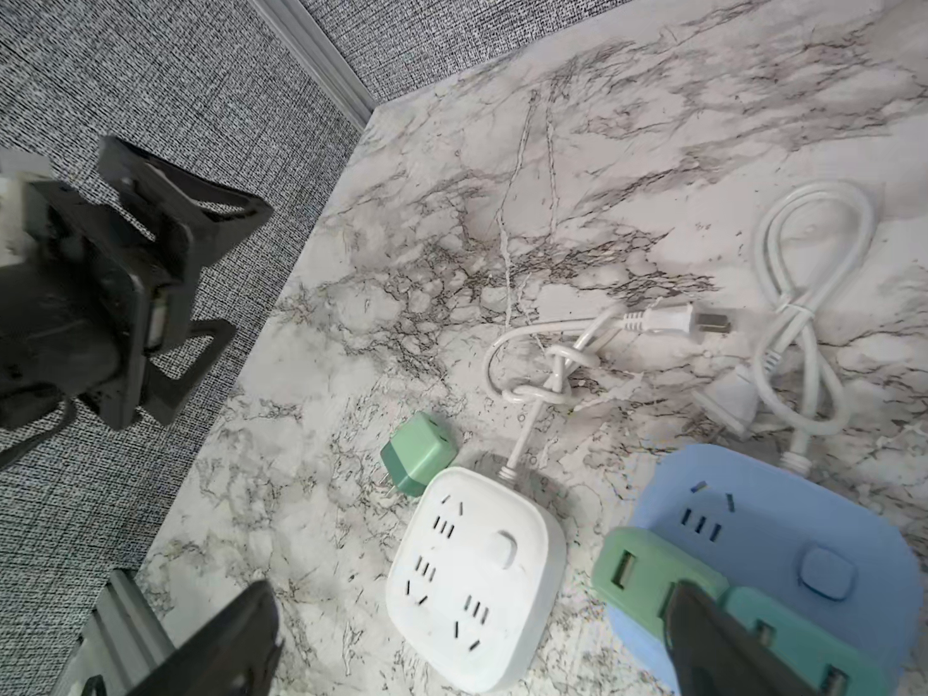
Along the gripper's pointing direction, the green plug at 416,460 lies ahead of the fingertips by 7.4 in.
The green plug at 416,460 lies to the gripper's left.
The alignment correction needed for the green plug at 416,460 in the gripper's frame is 1.9 in left and 4.3 in down.
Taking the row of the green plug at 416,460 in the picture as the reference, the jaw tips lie below it.
